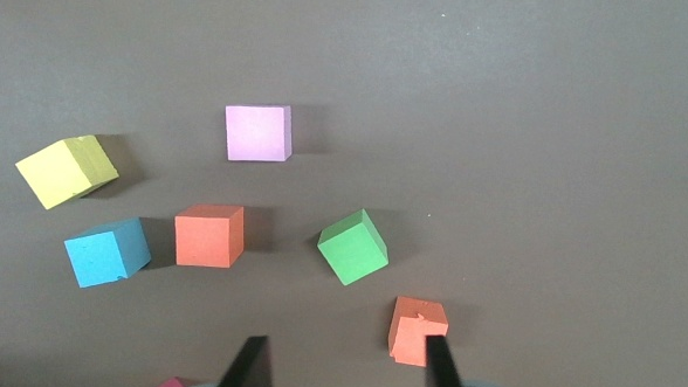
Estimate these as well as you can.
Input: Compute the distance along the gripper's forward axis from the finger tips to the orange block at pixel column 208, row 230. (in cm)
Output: approx. 35.1 cm
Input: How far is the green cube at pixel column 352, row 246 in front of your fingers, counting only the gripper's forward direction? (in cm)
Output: approx. 35.4 cm
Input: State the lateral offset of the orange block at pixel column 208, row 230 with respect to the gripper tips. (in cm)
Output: 17.7 cm to the left
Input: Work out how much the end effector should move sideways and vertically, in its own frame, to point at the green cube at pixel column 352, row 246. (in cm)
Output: 1.4 cm to the left and 4.7 cm down
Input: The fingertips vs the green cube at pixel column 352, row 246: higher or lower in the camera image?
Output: lower
